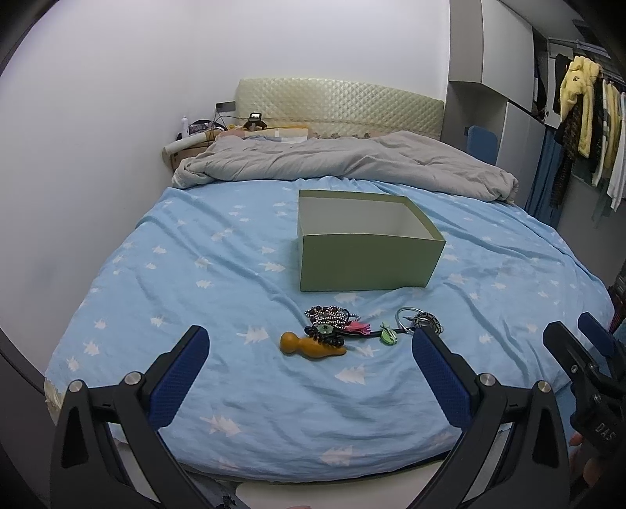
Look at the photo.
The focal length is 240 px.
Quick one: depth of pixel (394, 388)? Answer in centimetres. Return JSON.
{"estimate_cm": 24.7}
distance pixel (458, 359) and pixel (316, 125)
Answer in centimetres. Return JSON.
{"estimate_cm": 191.8}
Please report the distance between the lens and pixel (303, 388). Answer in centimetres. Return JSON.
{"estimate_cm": 25.0}
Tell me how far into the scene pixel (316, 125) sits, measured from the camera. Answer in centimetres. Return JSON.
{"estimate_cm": 166.9}
